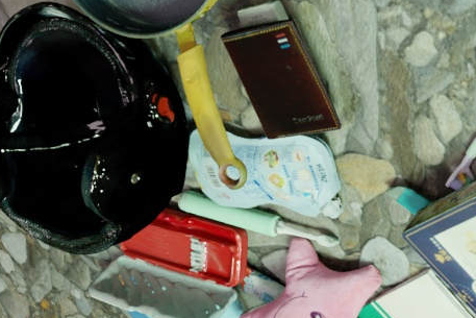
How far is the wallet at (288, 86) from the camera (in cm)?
94.3
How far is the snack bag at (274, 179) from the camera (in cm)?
106.0
